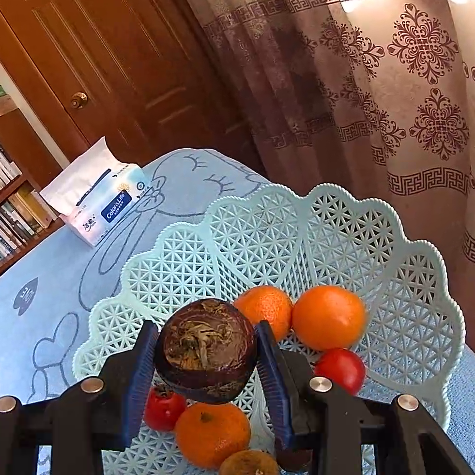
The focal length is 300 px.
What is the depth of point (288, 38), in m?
0.617
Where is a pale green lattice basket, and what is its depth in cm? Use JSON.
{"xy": [376, 247], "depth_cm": 15.0}
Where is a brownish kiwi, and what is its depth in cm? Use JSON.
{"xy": [248, 473], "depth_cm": 10.4}
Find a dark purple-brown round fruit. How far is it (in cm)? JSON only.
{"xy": [206, 357], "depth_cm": 10.1}
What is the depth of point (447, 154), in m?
0.411
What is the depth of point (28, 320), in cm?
34.5
